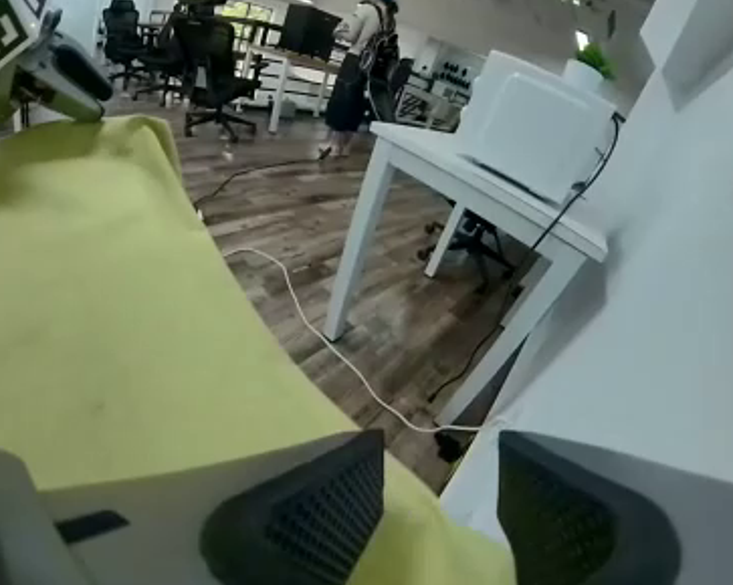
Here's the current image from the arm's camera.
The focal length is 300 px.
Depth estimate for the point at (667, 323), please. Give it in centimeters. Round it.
24 centimeters
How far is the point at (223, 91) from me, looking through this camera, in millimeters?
2002 millimeters
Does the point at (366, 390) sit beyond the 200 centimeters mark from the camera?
no
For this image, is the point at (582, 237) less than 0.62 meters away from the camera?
yes
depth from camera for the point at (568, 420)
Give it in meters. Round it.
0.35 meters
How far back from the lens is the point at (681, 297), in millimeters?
231 millimeters
